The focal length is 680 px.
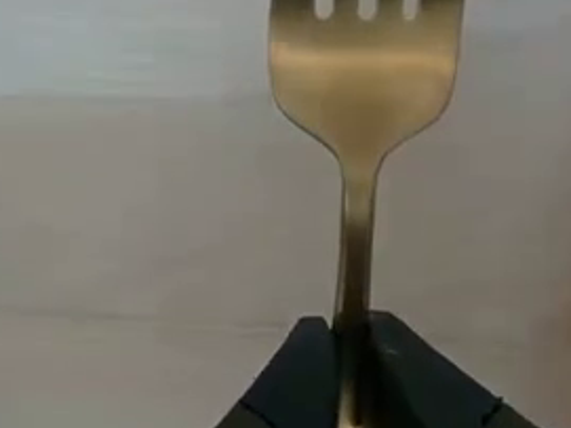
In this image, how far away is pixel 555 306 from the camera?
13.0 centimetres

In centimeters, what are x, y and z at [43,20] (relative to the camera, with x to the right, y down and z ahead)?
(-4.7, -3.8, 13.1)

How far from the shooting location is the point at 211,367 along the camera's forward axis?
0.14m

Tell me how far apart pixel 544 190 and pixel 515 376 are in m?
0.04

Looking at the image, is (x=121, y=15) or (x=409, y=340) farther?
(x=121, y=15)

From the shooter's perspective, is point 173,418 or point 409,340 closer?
point 409,340

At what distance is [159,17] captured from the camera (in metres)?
0.13

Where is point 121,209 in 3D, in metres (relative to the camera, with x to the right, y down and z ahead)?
(-0.033, -0.001, 0.136)

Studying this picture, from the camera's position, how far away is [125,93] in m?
0.13

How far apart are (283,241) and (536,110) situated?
52 mm

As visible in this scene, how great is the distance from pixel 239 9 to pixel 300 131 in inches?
1.00

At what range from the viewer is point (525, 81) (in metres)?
0.12

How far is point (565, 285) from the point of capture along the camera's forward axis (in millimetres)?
129

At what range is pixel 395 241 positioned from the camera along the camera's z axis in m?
0.13

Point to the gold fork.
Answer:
(371, 51)

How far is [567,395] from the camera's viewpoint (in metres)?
0.13

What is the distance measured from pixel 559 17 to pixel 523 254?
4.3 cm
